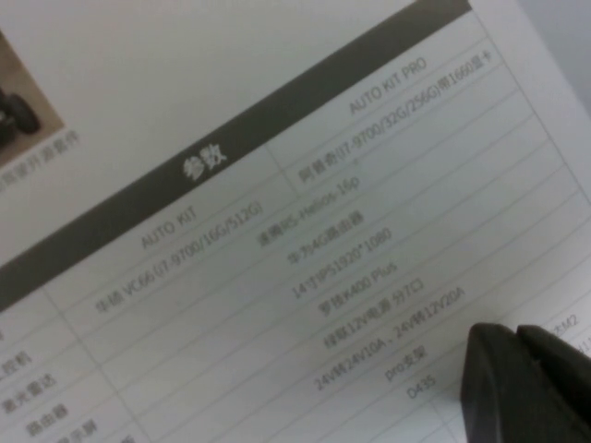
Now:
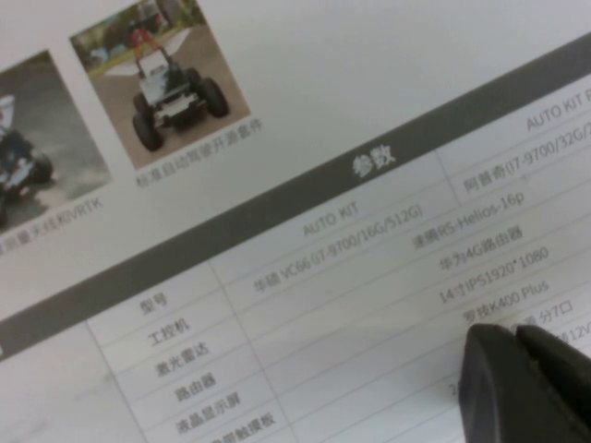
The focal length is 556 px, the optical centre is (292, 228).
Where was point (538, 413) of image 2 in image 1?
on the gripper
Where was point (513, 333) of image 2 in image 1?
on the gripper
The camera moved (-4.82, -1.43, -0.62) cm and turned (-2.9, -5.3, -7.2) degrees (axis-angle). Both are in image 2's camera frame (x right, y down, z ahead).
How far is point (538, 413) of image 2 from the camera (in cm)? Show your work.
Same point in image 1: it moves with the camera, so can't triangulate
Depth by eye ≈ 7.8 cm
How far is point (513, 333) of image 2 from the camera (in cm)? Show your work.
Same point in image 1: it moves with the camera, so can't triangulate
Depth by eye ≈ 10.9 cm
